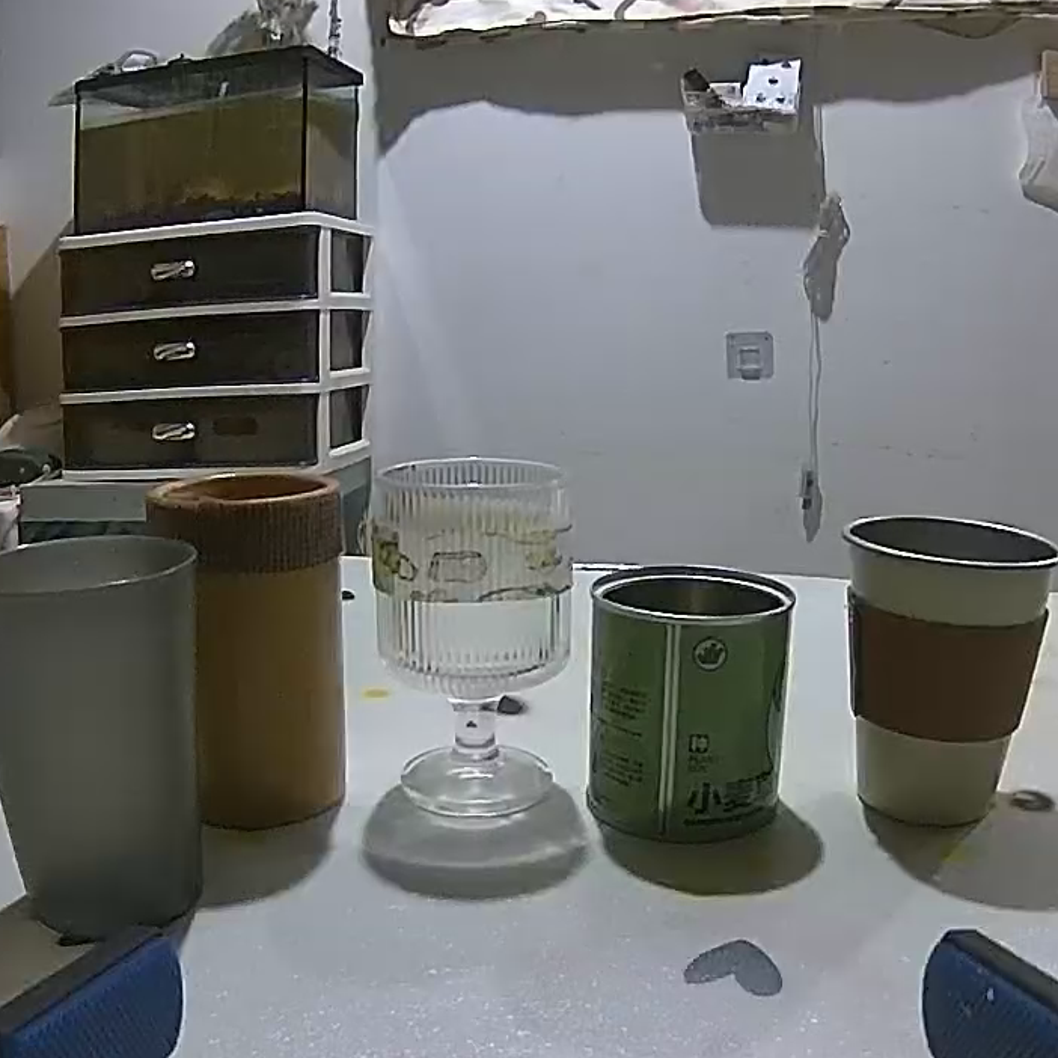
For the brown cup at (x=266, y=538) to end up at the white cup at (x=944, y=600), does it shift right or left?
Right
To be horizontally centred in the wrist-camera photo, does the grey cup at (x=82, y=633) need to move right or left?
Right
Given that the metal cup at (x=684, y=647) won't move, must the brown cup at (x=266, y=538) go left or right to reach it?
Right
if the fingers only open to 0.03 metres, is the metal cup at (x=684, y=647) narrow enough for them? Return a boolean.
False
